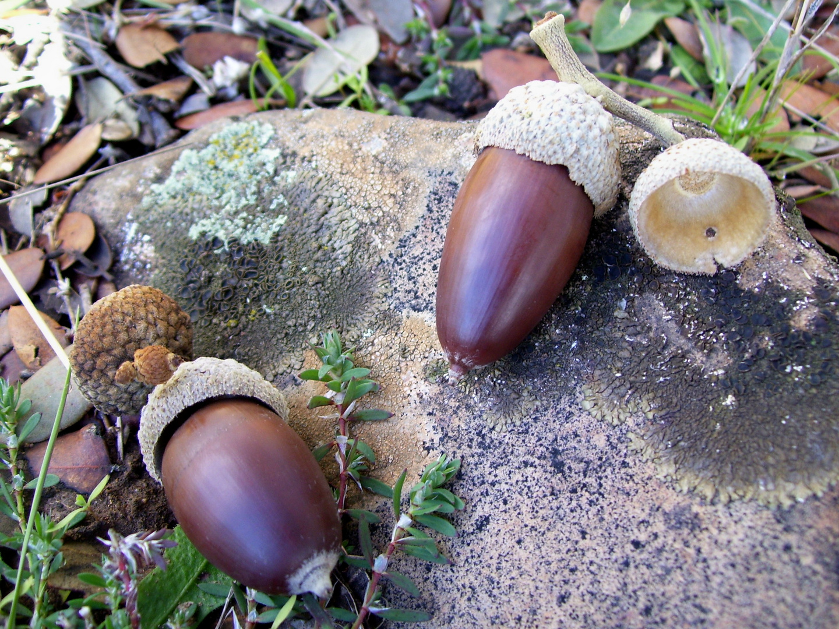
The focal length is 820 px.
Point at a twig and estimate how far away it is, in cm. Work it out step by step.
Position in the image: (591, 84)
Edges: (533, 27), (671, 144)
Apparent span = √((671 - 533)² + (144 - 27)²) = 181 px
Actual span ≈ 2.4 cm
Distance from the camera = focal length · actual span / apparent span = 820 · 2.4 / 181 = 10.9 cm
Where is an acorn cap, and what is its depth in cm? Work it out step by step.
Position in the image: (197, 392)
Edges: (140, 428), (257, 373)
Apparent span = √((257 - 140)² + (428 - 373)²) = 129 px
Actual span ≈ 1.6 cm
Distance from the camera = focal length · actual span / apparent span = 820 · 1.6 / 129 = 10.2 cm
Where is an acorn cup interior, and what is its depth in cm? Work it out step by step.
Position in the image: (703, 220)
Edges: (638, 228), (767, 213)
Apparent span = √((767 - 638)² + (228 - 213)²) = 130 px
Actual span ≈ 1.7 cm
Distance from the camera = focal length · actual span / apparent span = 820 · 1.7 / 130 = 10.7 cm
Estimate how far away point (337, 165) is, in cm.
12.8
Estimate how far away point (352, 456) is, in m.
0.103
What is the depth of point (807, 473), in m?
0.092
